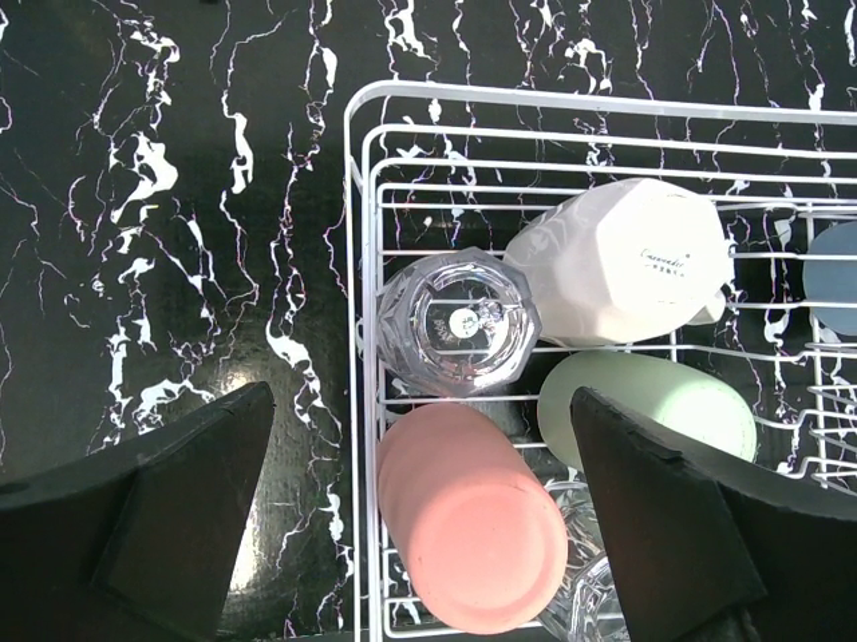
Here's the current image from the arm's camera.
**If a printed copy of the photo were rotated by 180 degrees twice, where would the pale green tumbler be, left or right?**
right

**After rotating the image 180 degrees, is the pink cup on the left or right of the pale green tumbler?**
right

**If rows were numbered upward starting from the bottom edge, which of the pink cup or the pale green tumbler would be in a lower-numbered row?**
the pink cup

